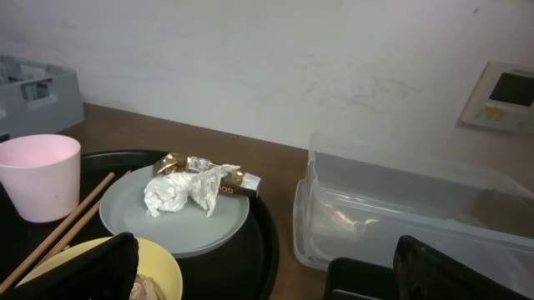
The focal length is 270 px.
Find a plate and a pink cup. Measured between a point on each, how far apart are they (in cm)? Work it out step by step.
Plate: at (189, 233), depth ≈ 33.4 cm
Pink cup: at (39, 157), depth ≈ 31.6 cm
Difference in the image plane ≈ 19.7 cm
Depth difference = 33.4 − 31.6 = 1.8 cm
Distance = √(difference in the image plane² + depth difference²) = √(19.7² + 1.8²) = 19.8 cm
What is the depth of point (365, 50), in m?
0.530
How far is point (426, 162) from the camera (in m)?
0.438
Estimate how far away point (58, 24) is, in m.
0.592
